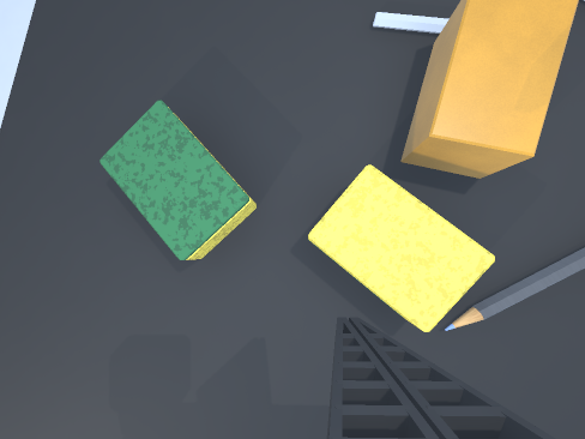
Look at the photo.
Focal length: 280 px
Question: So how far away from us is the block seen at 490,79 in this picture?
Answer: From the lens, the block seen at 490,79 is about 167 mm away.

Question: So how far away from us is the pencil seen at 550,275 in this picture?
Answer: From the lens, the pencil seen at 550,275 is about 190 mm away.

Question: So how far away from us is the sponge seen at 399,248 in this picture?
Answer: From the lens, the sponge seen at 399,248 is about 169 mm away.

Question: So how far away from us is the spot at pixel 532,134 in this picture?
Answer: From the lens, the spot at pixel 532,134 is about 163 mm away.

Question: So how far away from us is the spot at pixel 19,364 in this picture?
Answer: From the lens, the spot at pixel 19,364 is about 203 mm away.

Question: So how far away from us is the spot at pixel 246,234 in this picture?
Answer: From the lens, the spot at pixel 246,234 is about 209 mm away.

